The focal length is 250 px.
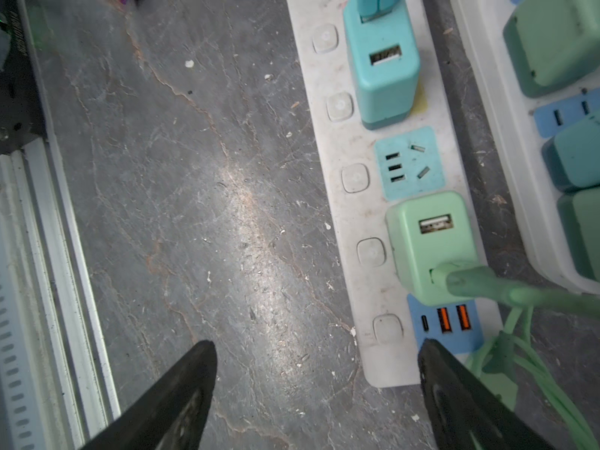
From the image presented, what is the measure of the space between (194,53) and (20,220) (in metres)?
0.230

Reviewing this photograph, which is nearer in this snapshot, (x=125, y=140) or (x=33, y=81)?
(x=125, y=140)

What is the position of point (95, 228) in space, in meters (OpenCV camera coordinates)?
(-0.182, 0.003, 0.240)

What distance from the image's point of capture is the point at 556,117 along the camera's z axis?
12.4 centimetres

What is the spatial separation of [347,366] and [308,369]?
29 millimetres

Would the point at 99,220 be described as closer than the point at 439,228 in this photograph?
No

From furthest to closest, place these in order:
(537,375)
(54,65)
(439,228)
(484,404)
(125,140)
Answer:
(54,65) > (125,140) > (537,375) > (439,228) > (484,404)

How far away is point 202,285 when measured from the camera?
0.691 feet

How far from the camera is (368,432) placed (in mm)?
175

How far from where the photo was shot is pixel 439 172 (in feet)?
0.445

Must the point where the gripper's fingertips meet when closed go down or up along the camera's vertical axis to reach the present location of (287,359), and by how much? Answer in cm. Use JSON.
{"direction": "down", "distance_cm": 4.5}

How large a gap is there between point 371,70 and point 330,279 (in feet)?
0.415

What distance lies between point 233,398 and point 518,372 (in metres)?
0.200

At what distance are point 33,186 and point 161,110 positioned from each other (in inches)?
6.16

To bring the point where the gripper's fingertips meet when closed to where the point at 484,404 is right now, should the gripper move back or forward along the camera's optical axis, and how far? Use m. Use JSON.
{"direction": "back", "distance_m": 0.036}

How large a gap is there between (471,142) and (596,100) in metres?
0.057

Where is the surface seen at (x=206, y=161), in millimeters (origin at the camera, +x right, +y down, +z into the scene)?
(-75, -48, 210)

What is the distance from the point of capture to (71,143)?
0.249 metres

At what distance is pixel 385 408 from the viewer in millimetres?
172

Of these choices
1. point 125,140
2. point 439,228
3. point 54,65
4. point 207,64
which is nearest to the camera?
point 439,228

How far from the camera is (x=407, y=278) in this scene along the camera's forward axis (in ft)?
0.351

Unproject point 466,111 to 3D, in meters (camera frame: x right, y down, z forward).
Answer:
(0.111, -0.071, 0.158)

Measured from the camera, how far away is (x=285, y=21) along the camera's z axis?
0.192m

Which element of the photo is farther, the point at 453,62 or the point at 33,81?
the point at 33,81

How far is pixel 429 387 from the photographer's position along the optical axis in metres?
0.082

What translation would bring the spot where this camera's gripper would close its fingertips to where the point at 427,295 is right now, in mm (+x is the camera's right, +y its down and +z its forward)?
(43, -22, 0)

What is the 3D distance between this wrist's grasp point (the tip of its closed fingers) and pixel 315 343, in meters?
0.095
